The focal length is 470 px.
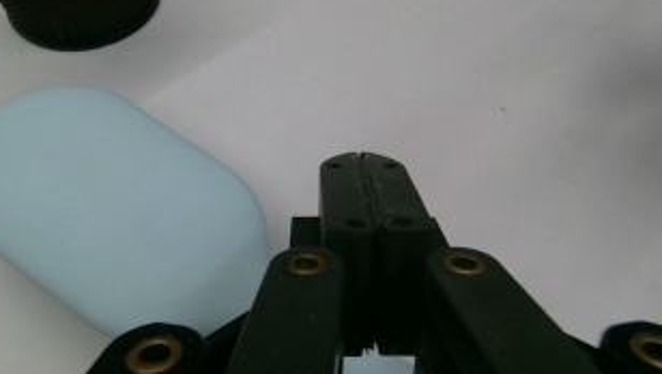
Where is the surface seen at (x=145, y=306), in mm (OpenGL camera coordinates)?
(-59, -38, -146)

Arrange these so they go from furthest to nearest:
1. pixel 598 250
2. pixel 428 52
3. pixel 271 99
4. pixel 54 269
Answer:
1. pixel 428 52
2. pixel 271 99
3. pixel 598 250
4. pixel 54 269

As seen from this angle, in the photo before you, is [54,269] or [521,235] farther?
[521,235]

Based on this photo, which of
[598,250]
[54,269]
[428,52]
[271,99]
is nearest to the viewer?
[54,269]

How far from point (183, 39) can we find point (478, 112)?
163mm

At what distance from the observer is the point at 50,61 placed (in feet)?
0.79

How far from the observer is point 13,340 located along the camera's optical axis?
17.1 cm

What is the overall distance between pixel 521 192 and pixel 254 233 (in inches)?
5.15

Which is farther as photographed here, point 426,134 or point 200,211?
point 426,134

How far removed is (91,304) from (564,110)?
0.24 meters

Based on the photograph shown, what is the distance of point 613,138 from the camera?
0.24 metres

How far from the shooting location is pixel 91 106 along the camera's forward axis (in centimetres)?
17.5

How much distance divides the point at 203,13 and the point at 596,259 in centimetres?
23.9

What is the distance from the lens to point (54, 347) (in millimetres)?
171

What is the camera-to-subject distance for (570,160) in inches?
9.12

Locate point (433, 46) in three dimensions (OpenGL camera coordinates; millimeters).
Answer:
(58, 80, -265)

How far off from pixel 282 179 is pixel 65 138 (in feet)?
0.29

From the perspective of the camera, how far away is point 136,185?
0.16 m

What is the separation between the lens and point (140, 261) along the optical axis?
0.494 feet

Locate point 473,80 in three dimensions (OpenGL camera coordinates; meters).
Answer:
(0.078, 0.058, -0.254)

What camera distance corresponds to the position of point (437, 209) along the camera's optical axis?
0.21m

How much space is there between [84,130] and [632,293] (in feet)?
0.76

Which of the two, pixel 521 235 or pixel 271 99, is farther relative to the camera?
pixel 271 99
